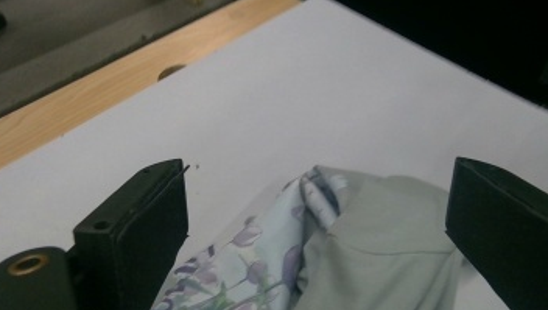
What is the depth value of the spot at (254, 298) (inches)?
It's 9.5in away.
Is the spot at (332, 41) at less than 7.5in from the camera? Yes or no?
No.
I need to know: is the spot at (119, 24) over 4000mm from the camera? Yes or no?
No.
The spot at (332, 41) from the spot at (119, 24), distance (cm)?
Approximately 131.8cm.
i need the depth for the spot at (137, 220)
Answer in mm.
70mm, roughly.
